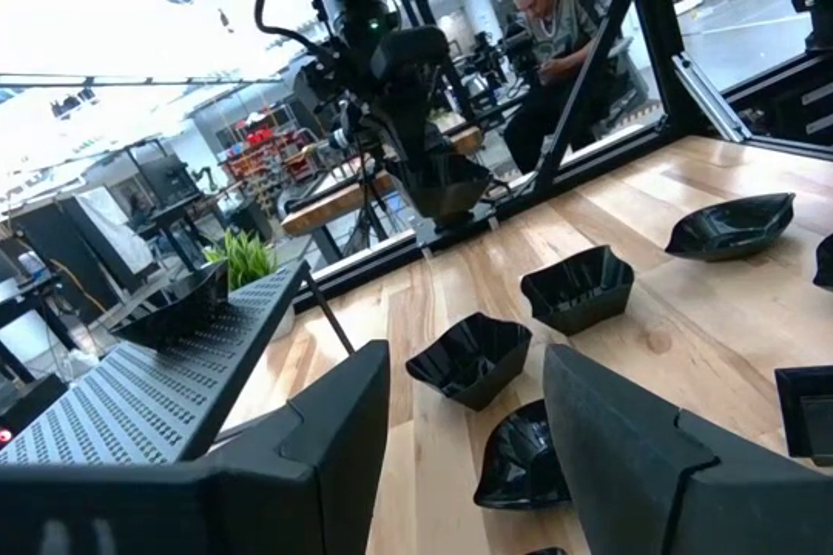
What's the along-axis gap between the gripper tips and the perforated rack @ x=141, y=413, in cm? Approx. 18.0 cm
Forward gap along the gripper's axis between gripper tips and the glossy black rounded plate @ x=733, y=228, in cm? Approx. 31.1 cm
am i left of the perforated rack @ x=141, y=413 No
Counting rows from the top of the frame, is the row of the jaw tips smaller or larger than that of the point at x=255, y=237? Larger
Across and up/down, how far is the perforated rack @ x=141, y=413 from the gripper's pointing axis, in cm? Left by 20.2 cm; down by 13.8 cm
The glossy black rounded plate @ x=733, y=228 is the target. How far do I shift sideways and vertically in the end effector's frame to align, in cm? Right by 24.3 cm; down by 4.5 cm
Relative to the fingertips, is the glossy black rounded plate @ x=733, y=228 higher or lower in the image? Higher
